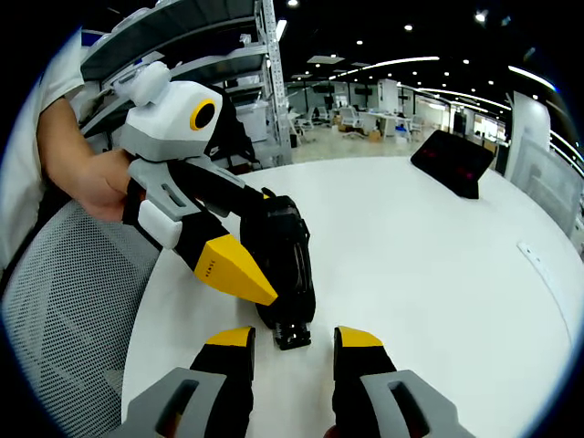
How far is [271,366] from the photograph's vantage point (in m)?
0.119

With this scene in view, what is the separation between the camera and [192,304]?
6.71 inches

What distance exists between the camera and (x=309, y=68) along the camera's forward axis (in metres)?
4.173

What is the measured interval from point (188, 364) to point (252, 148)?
3.241 feet

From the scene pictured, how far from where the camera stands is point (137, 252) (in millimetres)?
222

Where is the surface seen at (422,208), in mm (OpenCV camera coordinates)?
(205, -38, 262)

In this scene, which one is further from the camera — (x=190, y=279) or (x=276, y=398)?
(x=190, y=279)

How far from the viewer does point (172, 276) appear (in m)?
0.206

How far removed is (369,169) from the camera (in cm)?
41.4

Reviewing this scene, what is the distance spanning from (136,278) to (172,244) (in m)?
0.205

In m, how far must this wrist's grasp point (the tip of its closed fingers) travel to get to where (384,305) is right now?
0.079

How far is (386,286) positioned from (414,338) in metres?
0.059

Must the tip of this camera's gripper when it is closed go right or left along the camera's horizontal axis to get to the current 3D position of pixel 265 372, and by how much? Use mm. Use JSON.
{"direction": "left", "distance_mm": 26}

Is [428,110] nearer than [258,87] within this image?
No

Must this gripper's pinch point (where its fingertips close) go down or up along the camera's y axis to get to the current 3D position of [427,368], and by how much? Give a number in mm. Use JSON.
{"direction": "down", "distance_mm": 42}

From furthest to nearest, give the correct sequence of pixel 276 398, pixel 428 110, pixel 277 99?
pixel 428 110
pixel 277 99
pixel 276 398

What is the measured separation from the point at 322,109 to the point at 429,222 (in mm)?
5639

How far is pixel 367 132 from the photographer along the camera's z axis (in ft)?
12.266

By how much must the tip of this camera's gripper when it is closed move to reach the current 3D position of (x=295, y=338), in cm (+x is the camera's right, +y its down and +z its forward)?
(-0.4, 1.8, 0.5)

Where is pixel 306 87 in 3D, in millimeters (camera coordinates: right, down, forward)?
(338, -4261, 4525)

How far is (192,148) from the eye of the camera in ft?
0.398

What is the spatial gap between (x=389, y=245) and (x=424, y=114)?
6032 millimetres

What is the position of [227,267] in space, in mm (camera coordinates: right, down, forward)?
(-36, 19, 99)

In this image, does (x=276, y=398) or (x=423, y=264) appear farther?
(x=423, y=264)

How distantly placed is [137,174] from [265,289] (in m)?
0.106

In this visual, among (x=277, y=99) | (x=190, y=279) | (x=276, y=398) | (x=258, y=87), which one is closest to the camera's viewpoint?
(x=276, y=398)

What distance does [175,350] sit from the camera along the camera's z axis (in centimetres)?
12.6
